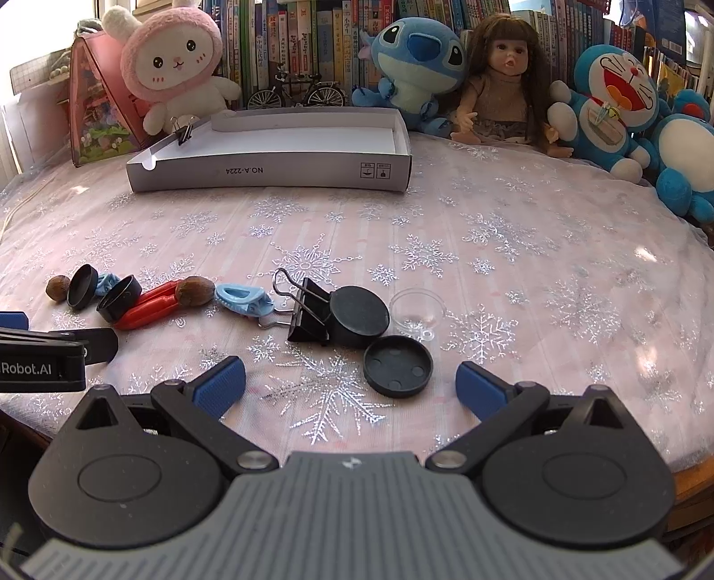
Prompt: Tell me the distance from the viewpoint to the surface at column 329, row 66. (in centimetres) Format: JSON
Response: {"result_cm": 52.9}

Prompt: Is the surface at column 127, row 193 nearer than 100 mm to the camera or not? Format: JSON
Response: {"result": false}

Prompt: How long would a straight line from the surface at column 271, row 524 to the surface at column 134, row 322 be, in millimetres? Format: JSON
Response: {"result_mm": 170}

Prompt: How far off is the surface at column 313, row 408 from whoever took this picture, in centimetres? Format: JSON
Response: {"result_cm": 14.0}

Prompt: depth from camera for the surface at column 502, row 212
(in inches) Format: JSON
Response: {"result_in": 11.0}

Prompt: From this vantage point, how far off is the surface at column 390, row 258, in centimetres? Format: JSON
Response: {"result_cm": 22.2}

